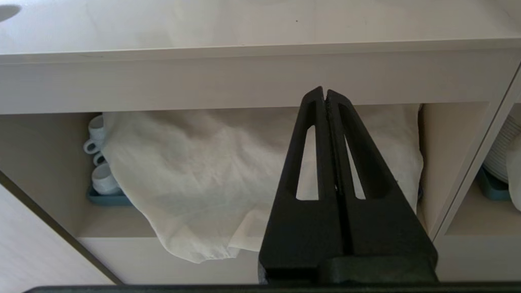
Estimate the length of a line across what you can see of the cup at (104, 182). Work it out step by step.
Physical span ~ 7.2 cm
Opposite edges: (96, 167), (110, 194)
Span in the image = sqrt((110 - 96)**2 + (194 - 167)**2) = 30 px
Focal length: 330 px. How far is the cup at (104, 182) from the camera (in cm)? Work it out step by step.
Depth = focal length * physical span / span in the image = 330 * 7.2 / 30 = 79.2 cm
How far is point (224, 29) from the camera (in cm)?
42.0
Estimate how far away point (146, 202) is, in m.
0.726
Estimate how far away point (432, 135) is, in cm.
66.6
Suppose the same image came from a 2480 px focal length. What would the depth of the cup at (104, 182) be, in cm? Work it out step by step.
Depth = focal length * physical span / span in the image = 2480 * 7.2 / 30 = 595.2 cm
